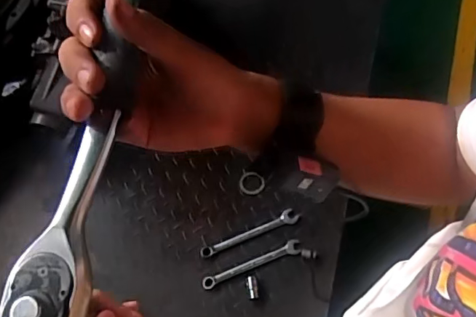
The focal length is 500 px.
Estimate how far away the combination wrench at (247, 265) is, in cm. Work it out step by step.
Edge pixels: (201, 282), (299, 243)
True size across the line of sight ≈ 19.3 cm
Size in pixels = √((299 − 201)² + (282 − 243)²) = 105 px
Depth = focal length × true size / size in pixels = 500 × 19.3 / 105 = 91.9 cm
